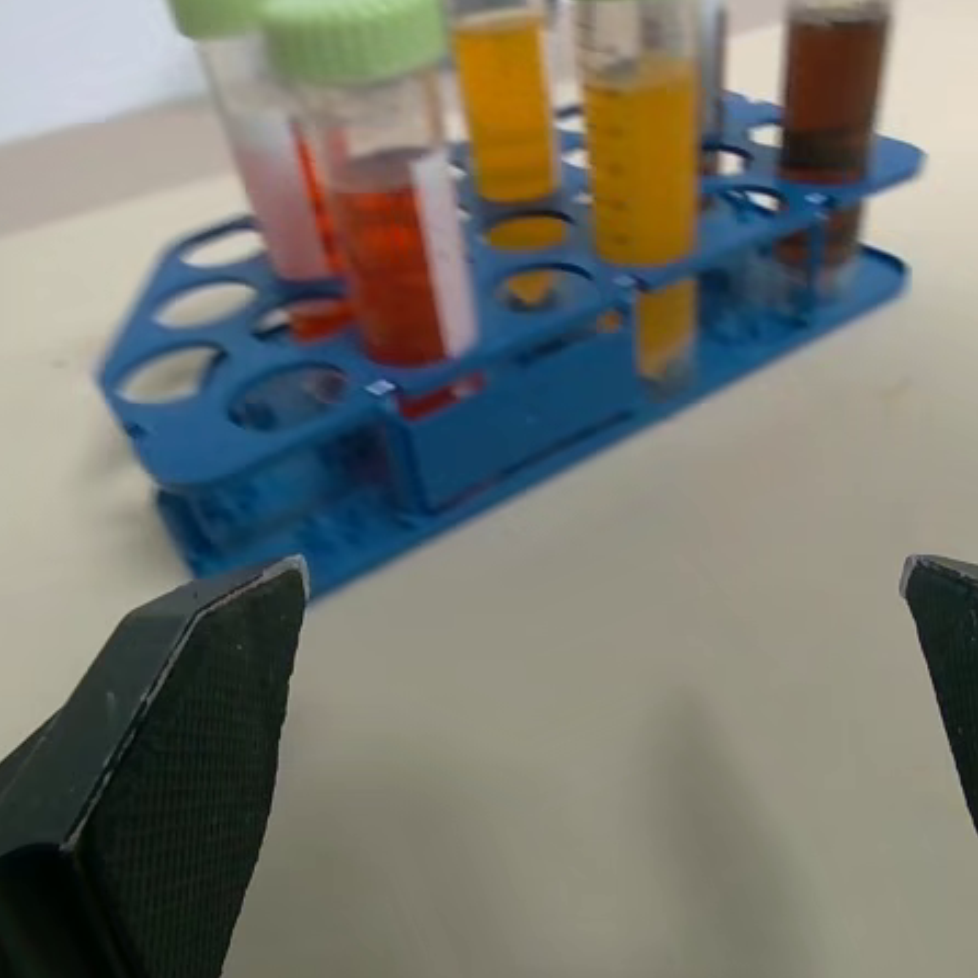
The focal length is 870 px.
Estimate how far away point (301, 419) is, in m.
0.21
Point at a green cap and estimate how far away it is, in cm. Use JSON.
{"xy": [330, 31], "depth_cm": 15.7}
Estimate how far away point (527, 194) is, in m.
0.28
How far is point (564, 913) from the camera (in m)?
0.13
